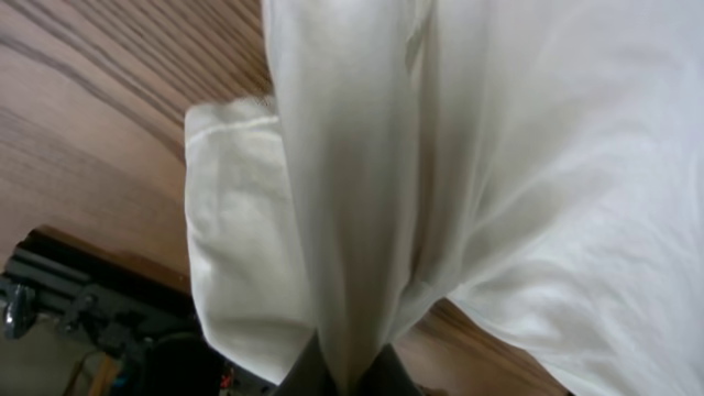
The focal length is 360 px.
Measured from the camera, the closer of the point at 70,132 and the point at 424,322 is the point at 70,132.
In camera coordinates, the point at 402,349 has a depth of 39.8cm.
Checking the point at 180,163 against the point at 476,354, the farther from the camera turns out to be the point at 476,354.
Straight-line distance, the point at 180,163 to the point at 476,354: 38.2cm.
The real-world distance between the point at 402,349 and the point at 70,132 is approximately 36.1cm.
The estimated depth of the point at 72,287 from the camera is 27.1cm.
